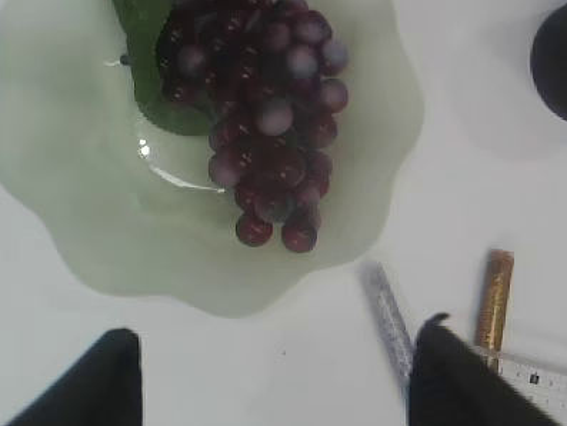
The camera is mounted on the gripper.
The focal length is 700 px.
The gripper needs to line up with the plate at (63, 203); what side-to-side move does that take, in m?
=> 0.104 meters left
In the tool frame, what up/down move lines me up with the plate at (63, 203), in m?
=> 0.060 meters down
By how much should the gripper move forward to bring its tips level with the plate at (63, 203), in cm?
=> 22.7 centimeters
